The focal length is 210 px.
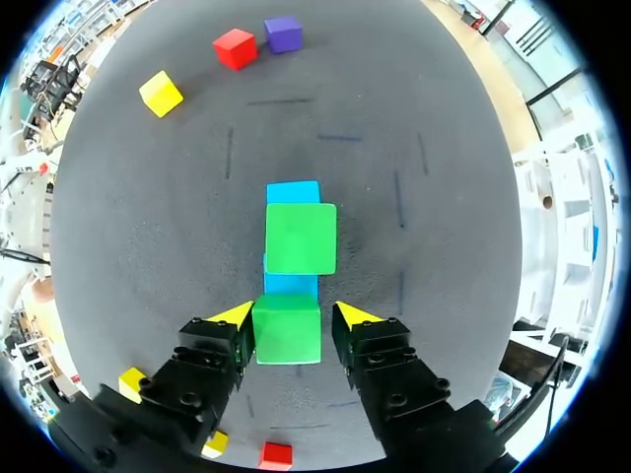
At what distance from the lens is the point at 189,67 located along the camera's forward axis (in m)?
0.150

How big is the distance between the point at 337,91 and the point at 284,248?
0.150 meters

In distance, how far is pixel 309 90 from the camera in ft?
0.496

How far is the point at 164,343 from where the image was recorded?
0.136 meters

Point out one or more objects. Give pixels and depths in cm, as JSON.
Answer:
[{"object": "green cube", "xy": [288, 329], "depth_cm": 8.2}]

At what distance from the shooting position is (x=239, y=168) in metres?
0.146

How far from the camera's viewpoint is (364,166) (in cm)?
14.9

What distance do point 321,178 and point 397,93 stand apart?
0.405ft

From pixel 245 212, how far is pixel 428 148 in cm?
16.5

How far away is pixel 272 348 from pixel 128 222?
0.167 metres

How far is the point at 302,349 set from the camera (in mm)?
83

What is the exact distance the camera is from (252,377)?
13.7cm

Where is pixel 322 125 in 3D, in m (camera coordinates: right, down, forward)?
(0.016, -0.082, 0.150)

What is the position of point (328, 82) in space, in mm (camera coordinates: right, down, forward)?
(24, -133, 152)

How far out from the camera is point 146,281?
139mm
